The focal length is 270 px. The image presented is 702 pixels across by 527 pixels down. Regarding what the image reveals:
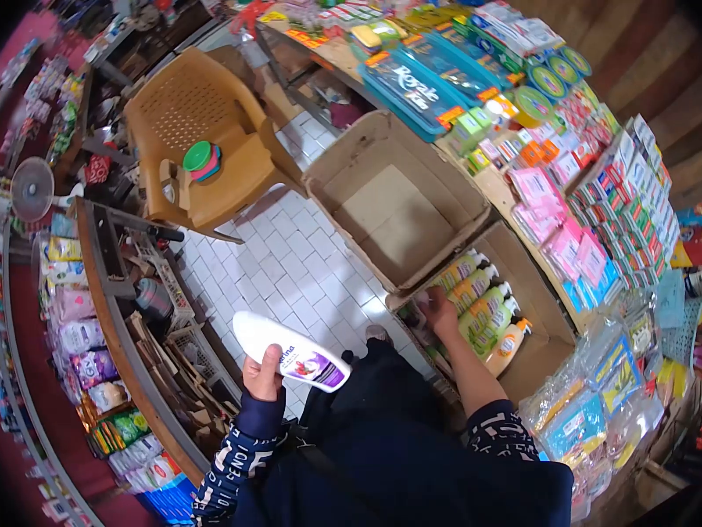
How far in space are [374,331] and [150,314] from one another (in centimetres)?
106.0

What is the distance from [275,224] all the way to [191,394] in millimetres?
954

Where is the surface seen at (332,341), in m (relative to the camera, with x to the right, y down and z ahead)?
(-0.090, 0.384, 1.293)

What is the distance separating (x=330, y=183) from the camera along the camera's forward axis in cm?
71.7

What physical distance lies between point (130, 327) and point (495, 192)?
1.24 meters

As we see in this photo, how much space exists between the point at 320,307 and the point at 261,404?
1.05m

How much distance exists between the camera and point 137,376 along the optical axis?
2.069 ft

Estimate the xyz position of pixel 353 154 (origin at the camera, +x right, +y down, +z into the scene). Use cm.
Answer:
(0.5, -28.7, 67.1)

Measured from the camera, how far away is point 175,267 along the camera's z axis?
4.648 ft

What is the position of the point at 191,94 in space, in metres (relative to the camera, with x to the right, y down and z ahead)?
(-0.703, -0.738, 0.854)

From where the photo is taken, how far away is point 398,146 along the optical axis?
723 mm

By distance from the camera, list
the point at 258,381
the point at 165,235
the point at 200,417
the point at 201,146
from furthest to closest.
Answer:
the point at 165,235 → the point at 201,146 → the point at 200,417 → the point at 258,381

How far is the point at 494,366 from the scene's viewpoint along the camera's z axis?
24.72 inches

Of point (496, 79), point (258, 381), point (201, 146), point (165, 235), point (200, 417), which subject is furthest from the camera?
point (165, 235)

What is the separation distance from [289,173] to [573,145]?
995 mm

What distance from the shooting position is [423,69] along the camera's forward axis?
49.4 centimetres

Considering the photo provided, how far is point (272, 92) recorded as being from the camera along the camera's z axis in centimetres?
142.8

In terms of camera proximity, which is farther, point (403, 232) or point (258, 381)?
point (403, 232)

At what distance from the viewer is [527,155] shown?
1.422 feet

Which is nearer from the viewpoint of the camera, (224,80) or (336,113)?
(224,80)

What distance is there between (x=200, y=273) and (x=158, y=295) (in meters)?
0.48

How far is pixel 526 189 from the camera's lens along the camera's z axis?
43.4 cm

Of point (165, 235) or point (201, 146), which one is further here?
point (165, 235)
